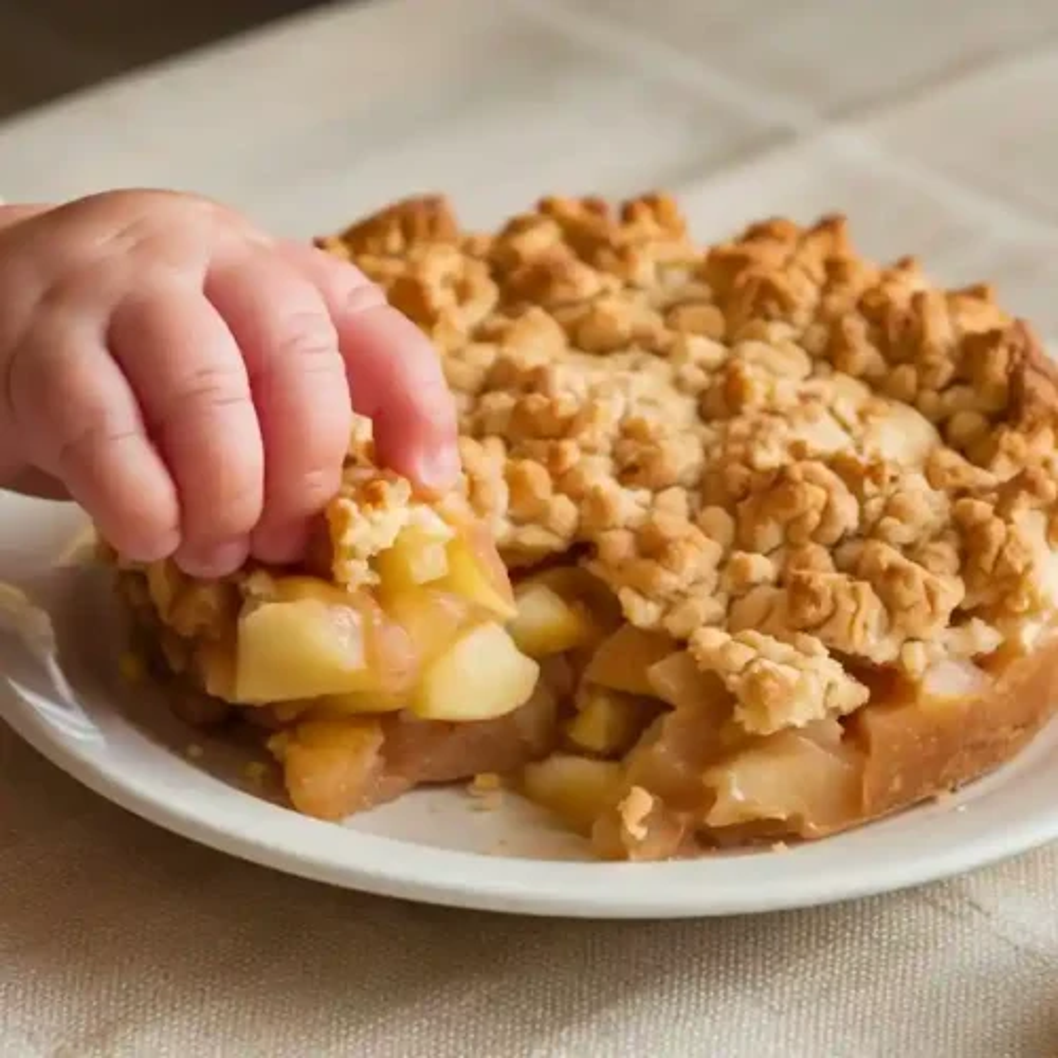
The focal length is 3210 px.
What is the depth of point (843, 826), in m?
0.46
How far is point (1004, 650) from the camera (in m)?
0.47
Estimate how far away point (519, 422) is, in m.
0.50
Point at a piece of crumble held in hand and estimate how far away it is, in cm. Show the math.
Pixel: (356, 648)
Endpoints: (136, 627), (538, 665)
Span in the image = sqrt((538 - 136)^2 + (665 - 627)^2) = 404 px
Physical span: about 5.8 cm
Distance from the camera = focal length * physical span / span in the image = 3210 * 5.8 / 404 = 46.1 cm
